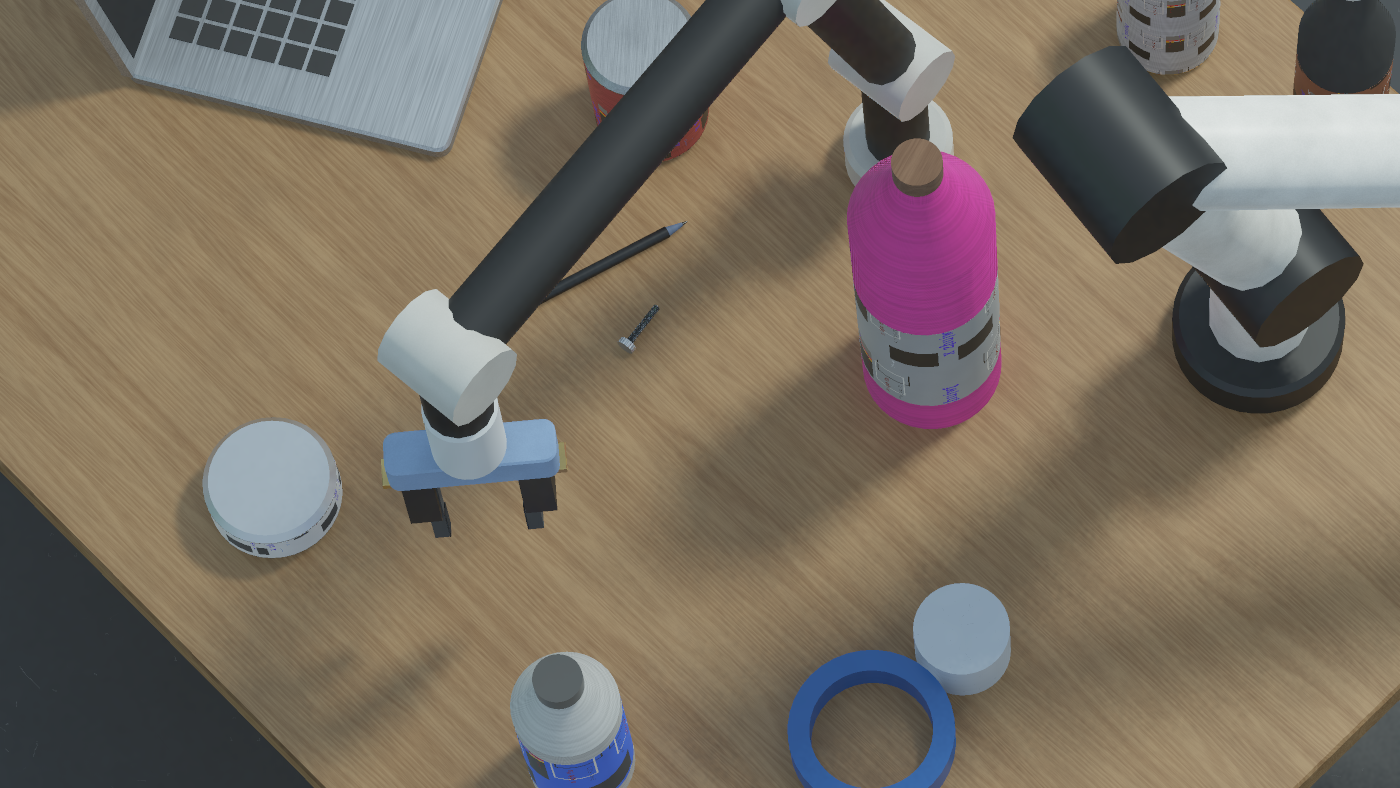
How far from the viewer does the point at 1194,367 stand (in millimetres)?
3225

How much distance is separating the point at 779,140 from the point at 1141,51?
24.0cm

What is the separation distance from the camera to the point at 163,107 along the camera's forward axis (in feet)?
11.082

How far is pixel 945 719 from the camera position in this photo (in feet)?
10.365

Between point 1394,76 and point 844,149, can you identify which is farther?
point 1394,76

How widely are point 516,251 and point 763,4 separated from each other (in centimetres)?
19.8

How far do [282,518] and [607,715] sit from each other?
28.0 centimetres

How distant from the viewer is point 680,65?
290.5cm

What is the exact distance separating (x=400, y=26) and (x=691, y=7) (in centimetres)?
19.1

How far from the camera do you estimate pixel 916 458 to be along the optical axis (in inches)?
127.94

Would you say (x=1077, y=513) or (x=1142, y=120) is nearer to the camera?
(x=1142, y=120)

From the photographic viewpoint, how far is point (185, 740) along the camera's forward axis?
3.855m

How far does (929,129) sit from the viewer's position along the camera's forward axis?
3282 millimetres

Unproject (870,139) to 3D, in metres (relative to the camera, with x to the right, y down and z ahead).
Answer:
(0.108, -0.161, 3.271)

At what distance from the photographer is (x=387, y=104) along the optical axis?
132.05 inches

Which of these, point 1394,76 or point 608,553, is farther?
point 1394,76

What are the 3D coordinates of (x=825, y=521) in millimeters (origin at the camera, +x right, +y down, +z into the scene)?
(79, 80, 3238)
